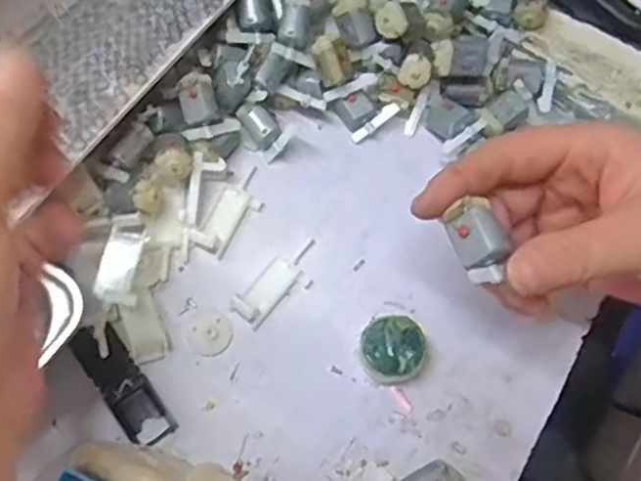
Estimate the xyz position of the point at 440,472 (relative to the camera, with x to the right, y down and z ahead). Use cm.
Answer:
(5.7, 11.1, 32.7)

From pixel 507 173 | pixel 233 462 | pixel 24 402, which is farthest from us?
pixel 233 462

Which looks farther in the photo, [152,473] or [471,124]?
[471,124]

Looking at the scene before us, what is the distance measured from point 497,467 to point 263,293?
0.148m

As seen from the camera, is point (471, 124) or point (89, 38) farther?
point (471, 124)

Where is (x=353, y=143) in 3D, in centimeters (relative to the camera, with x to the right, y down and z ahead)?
(1.9, -5.7, 39.8)

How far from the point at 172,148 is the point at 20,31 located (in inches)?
3.90

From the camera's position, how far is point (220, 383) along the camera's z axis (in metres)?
0.347

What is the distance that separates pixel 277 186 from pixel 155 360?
4.63 inches

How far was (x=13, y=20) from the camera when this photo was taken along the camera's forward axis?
0.346 m

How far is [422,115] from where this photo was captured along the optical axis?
396 mm

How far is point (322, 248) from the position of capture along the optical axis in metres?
0.375

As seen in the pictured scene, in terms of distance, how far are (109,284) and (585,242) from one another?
22.4 centimetres

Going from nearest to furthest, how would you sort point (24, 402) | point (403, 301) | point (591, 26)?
1. point (24, 402)
2. point (403, 301)
3. point (591, 26)

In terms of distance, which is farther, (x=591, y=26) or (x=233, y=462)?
(x=591, y=26)

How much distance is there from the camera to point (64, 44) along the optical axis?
343 millimetres

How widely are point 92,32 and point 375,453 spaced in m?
0.260

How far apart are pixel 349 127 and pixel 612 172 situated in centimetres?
16.4

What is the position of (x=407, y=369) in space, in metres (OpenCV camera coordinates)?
(0.044, 0.064, 0.340)

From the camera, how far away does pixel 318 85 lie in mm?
383

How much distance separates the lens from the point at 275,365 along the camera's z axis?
35.3cm

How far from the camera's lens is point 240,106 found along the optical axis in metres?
0.383

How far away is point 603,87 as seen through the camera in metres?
0.405
